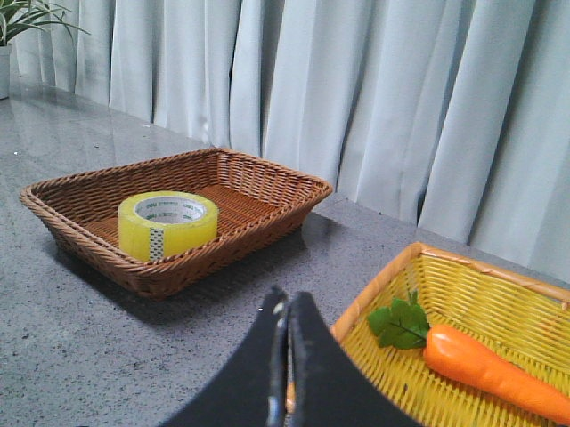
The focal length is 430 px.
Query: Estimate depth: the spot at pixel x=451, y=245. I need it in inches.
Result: 25.5 in
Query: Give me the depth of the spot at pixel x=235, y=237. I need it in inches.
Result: 17.7 in
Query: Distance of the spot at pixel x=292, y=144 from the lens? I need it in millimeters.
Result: 814 mm
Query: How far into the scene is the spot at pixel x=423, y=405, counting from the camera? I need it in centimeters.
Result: 35.2 cm
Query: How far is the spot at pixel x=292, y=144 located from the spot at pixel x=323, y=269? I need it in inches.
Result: 13.2 in
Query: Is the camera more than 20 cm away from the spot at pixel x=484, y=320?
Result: Yes
